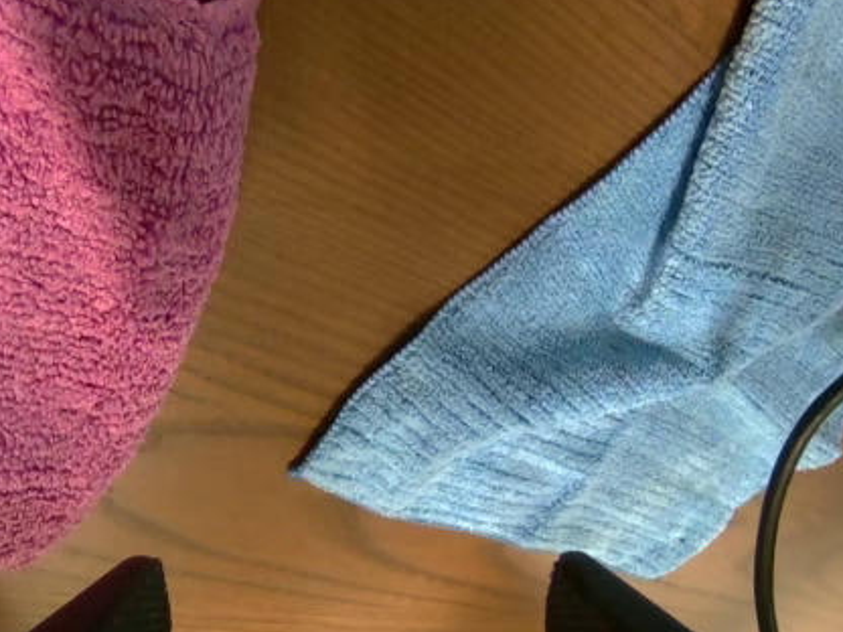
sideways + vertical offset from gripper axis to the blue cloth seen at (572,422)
10.3 centimeters to the right, 8.6 centimeters down
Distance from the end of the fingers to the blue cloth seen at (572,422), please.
22.8 centimeters
